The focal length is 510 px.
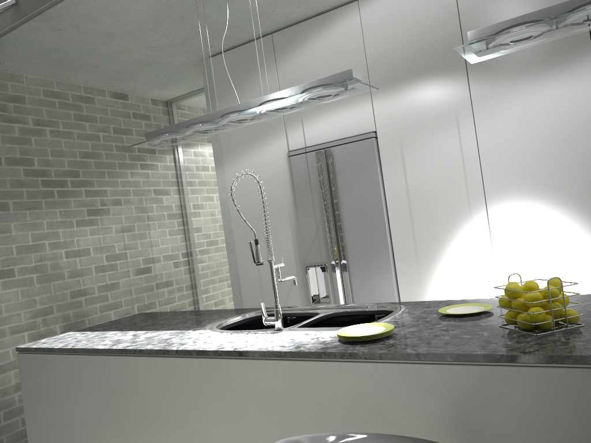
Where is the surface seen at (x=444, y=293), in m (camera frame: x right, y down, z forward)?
(1.01, 0.49, 3.47)

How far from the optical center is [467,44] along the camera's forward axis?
2.00 meters

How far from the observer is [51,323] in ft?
13.8

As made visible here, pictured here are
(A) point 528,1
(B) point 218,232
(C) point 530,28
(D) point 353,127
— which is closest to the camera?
(C) point 530,28

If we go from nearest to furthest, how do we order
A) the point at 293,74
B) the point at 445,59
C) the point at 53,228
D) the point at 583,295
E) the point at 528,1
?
the point at 583,295 → the point at 528,1 → the point at 445,59 → the point at 293,74 → the point at 53,228

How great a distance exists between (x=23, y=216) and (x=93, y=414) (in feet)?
7.29

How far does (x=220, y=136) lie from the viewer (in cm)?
442

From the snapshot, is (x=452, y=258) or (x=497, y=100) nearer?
(x=497, y=100)

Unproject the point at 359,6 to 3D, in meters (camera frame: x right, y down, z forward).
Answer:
(0.46, -1.54, 3.67)

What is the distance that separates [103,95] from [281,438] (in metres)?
4.03

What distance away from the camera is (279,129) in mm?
4096

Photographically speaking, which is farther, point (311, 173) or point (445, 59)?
point (311, 173)

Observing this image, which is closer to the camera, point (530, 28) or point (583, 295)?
point (530, 28)

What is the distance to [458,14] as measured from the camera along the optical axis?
3.32 m

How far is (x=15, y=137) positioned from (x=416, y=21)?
10.6ft

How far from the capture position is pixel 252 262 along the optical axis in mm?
4323

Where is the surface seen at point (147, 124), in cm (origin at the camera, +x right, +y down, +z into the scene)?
(-154, -101, 534)

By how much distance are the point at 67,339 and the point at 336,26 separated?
278 centimetres

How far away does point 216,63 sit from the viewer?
14.4 feet

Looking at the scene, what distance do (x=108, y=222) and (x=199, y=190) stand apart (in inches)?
41.1

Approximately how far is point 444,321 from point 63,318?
3.43 meters

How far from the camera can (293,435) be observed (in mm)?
1889

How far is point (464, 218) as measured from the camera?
11.1 ft
